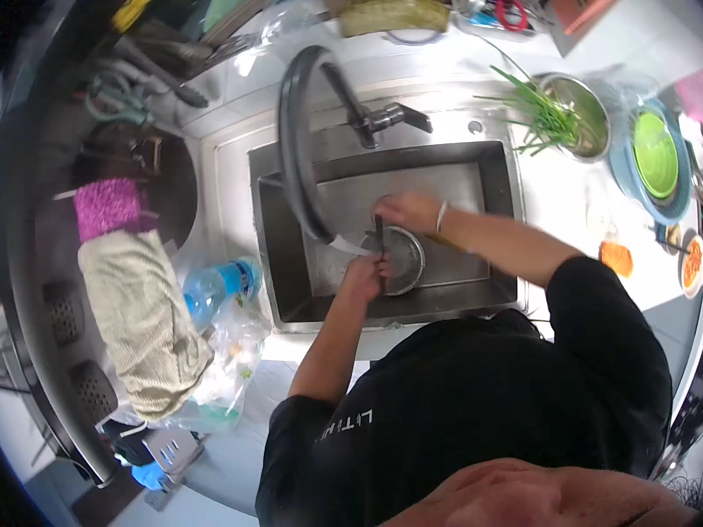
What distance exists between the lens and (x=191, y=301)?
430 millimetres

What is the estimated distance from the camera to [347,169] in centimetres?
71.4

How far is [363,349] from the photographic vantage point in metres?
0.58

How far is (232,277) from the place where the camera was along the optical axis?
1.717ft

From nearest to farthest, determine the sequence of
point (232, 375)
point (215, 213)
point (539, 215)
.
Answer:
point (539, 215) < point (232, 375) < point (215, 213)

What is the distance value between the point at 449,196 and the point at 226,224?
600mm

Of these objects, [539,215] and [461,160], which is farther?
[461,160]

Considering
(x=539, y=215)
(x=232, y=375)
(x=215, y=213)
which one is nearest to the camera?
(x=539, y=215)

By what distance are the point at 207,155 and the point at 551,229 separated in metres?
0.82

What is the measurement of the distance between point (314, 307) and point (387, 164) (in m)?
0.47

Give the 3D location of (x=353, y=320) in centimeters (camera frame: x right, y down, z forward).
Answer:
(0.3, 9.9, 46.6)

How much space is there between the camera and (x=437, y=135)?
1.644ft

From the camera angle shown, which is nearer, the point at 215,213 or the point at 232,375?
the point at 232,375

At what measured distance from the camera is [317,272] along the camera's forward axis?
0.81m

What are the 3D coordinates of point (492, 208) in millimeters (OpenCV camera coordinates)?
(395, -156, 677)

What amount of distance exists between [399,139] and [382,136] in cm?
3.6

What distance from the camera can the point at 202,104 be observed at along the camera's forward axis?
361mm

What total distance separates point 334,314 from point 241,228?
1.093 feet

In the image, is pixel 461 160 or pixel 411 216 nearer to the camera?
pixel 411 216

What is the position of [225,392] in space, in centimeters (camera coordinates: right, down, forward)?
(-27.9, 27.9, 49.5)

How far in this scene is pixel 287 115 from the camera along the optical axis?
0.16 meters

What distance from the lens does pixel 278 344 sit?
668 millimetres

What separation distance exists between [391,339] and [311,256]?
0.36m
